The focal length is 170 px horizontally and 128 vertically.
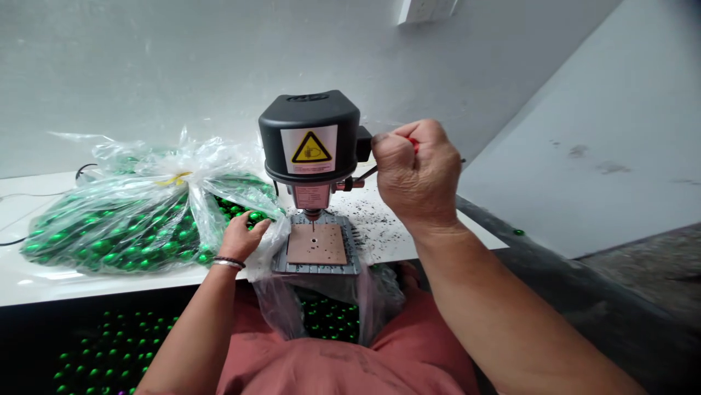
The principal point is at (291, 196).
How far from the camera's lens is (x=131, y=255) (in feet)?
1.132

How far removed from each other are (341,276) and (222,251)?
0.758 feet

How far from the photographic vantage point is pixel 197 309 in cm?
22.1

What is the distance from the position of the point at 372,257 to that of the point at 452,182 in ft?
0.929

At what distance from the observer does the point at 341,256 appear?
323 mm

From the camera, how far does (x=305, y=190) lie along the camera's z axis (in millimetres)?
194

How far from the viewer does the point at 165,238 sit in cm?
35.4

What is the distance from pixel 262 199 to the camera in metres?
0.419

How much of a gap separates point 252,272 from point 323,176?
321 mm

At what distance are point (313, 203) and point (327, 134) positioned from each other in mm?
119

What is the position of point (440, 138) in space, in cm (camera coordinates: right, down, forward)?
(11.0, -5.7, 12.6)

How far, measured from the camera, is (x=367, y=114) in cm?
76.5

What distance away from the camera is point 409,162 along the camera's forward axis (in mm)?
126

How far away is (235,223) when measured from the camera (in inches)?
12.70

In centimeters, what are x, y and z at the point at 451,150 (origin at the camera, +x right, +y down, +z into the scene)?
(11.7, -4.5, 12.5)

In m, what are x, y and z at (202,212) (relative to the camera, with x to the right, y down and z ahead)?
(-0.190, 0.043, 0.363)

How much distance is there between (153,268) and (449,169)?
0.514 m
